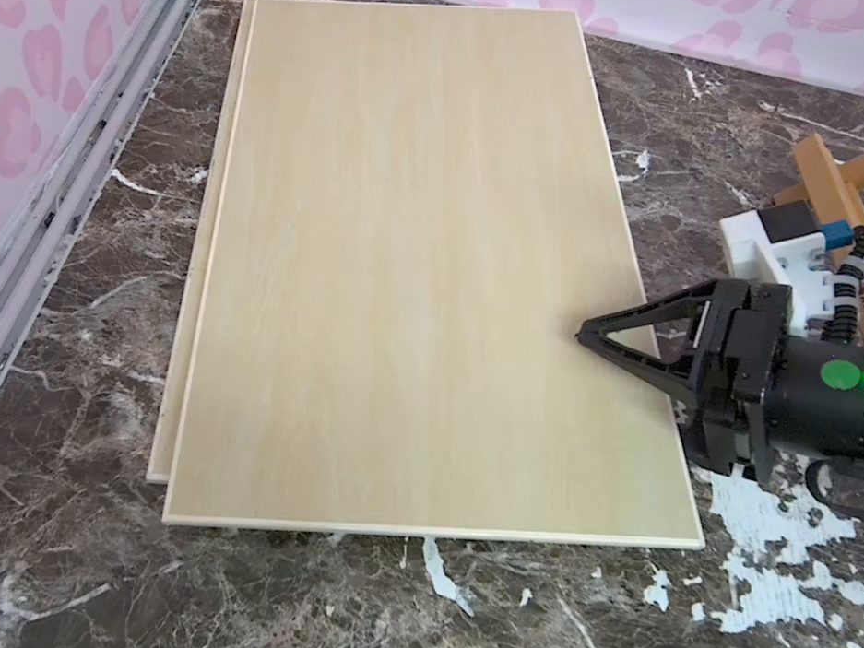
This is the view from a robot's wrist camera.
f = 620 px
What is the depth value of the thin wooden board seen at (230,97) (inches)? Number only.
20.3
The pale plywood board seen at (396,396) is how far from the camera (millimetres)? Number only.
399
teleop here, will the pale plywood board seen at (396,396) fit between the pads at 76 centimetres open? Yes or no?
yes
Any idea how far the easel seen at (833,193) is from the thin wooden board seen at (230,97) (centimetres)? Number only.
47.0
